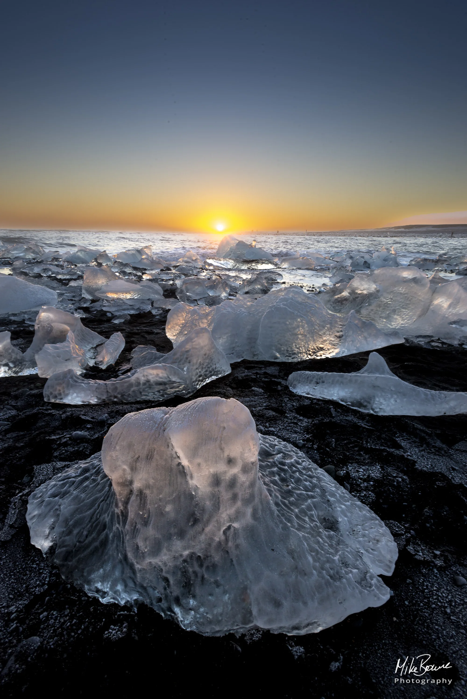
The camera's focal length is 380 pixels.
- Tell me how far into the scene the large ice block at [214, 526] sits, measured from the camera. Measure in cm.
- Approx. 72.1cm.
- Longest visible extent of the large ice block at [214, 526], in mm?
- Approx. 700mm.
